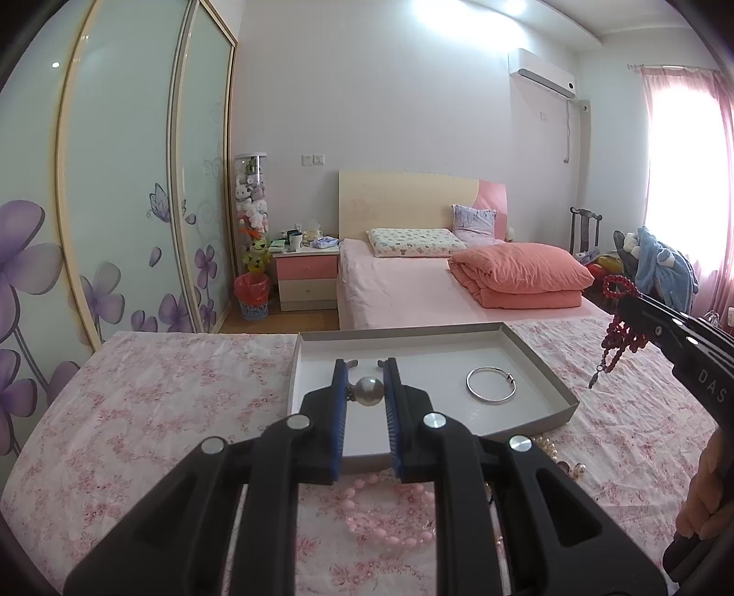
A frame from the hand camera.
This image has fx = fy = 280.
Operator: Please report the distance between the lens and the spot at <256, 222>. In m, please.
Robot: Roughly 1.929 m.
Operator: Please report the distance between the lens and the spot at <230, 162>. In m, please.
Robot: Roughly 1.870 m.
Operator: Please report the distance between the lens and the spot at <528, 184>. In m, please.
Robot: Roughly 2.286 m.
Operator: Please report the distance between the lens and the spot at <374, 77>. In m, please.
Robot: Roughly 1.758 m.
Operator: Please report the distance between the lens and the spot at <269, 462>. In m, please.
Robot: Roughly 0.057 m.
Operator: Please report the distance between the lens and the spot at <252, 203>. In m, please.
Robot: Roughly 1.873 m.
